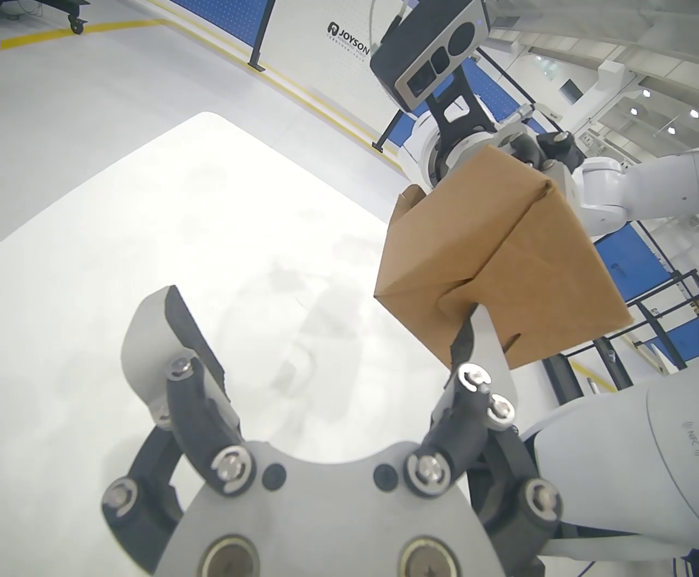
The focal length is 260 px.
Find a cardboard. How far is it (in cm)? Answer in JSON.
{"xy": [496, 237], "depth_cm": 9.6}
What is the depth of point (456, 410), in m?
0.074
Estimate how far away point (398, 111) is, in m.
2.521
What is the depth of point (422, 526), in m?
0.047
